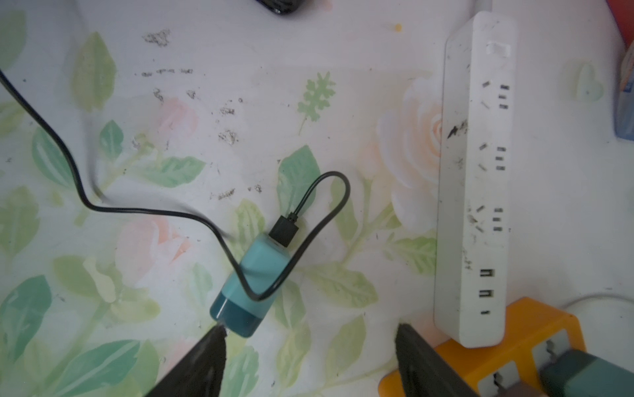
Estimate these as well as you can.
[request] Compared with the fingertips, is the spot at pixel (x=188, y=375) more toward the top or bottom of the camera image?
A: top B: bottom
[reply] B
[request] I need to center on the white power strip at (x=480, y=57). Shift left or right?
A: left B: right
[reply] B
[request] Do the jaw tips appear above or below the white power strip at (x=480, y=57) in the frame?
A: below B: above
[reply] A
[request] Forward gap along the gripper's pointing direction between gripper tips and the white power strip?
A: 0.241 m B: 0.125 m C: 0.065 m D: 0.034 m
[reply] B
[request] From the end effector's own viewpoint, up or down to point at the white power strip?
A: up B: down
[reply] A
